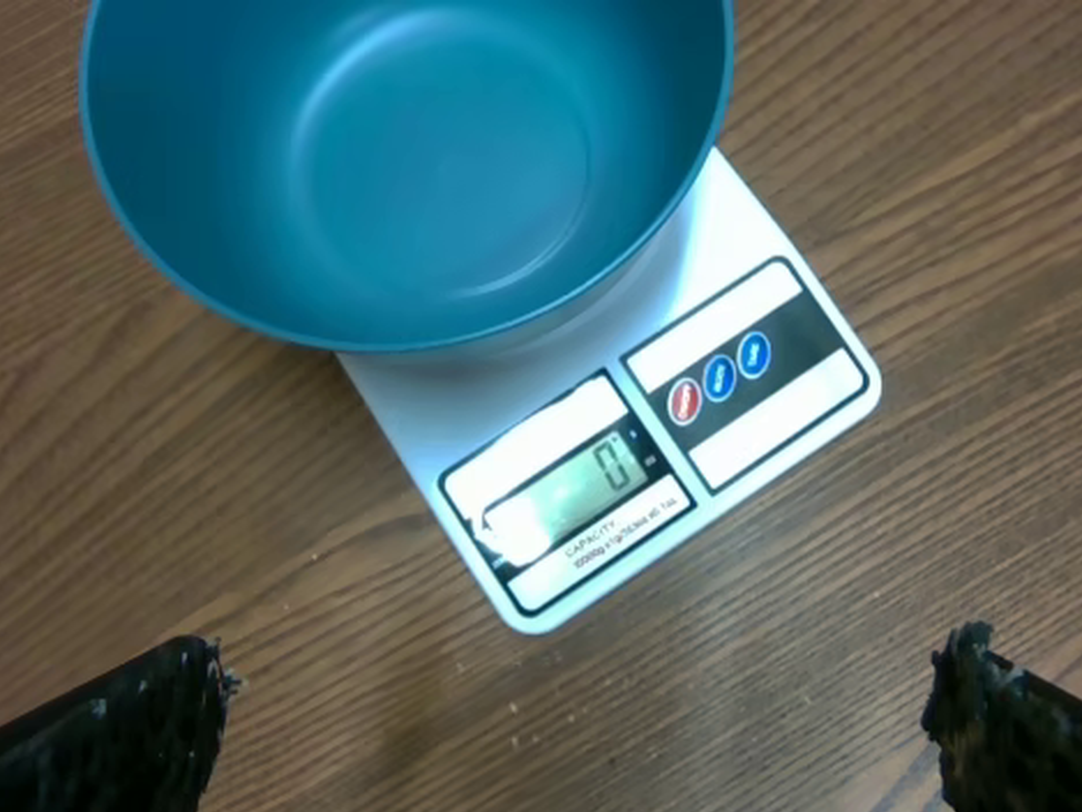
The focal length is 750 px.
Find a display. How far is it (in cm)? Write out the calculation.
Position in the image: (598, 476)
Opposite edges: (494, 545), (634, 454)
Apparent size = √((634 − 494)² + (545 − 454)²) = 167 px
Physical size ≈ 5.4 cm
Depth = focal length × physical size / apparent size = 750 × 5.4 / 167 = 24.3 cm
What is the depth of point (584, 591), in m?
0.244
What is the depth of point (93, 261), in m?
0.291
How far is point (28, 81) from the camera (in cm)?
31.0
